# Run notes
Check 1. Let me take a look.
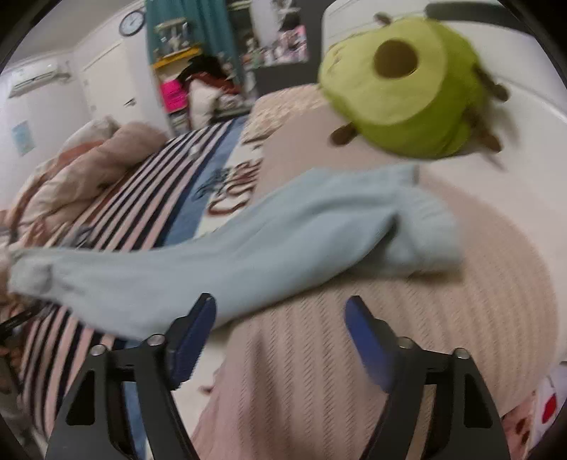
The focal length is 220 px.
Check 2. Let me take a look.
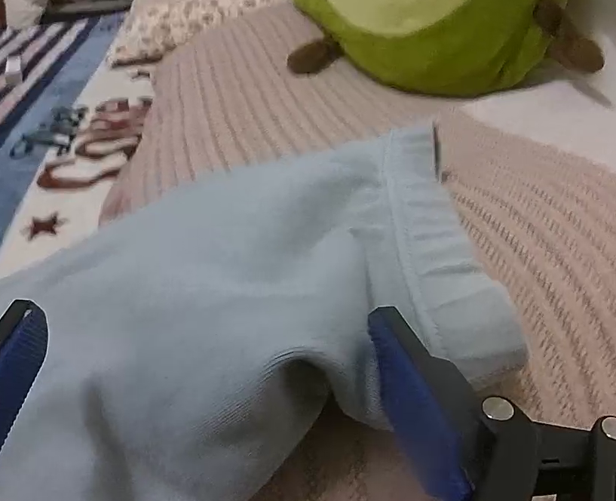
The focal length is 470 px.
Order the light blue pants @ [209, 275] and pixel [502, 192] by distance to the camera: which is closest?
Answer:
The light blue pants @ [209, 275]
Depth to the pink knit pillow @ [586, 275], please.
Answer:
~6.2 in
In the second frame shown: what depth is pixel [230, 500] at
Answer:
~4.6 in
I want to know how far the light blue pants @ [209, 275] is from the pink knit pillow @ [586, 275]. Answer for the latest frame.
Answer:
~5.7 in
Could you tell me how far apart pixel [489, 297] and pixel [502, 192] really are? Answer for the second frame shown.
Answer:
~3.6 in
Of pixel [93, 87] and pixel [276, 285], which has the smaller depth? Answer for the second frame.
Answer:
Pixel [276, 285]
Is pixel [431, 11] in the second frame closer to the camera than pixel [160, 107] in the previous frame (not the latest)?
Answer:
Yes
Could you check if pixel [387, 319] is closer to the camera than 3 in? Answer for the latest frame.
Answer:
No
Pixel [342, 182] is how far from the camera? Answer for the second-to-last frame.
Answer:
~8.4 in
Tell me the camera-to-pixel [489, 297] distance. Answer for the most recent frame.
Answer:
~5.3 in
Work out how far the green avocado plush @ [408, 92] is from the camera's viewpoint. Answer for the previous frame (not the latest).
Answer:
~8.3 in
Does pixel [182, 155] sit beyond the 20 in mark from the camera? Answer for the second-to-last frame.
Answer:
Yes
